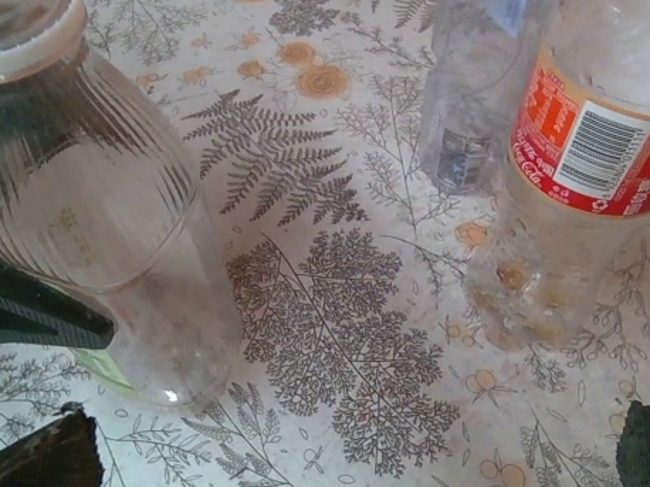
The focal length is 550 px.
Going straight from the red-labelled bottle @ (618, 135) to the bluish bottle @ (481, 37) covers 122 mm.
From the viewpoint of this photo, the bluish bottle @ (481, 37) is 260 mm away.
The estimated depth of the ribbed bottle @ (64, 192) from the camera is 161 mm.
The direct distance between point (173, 313) and the ribbed bottle @ (64, 192) works out to 69 mm.
Point (125, 369) lies at a distance from point (13, 325) of about 53 mm.
As far as I can tell, the red-labelled bottle @ (618, 135) is 158 mm from the camera.
The real-world distance between point (305, 457) and point (185, 198) is approximately 137 mm.
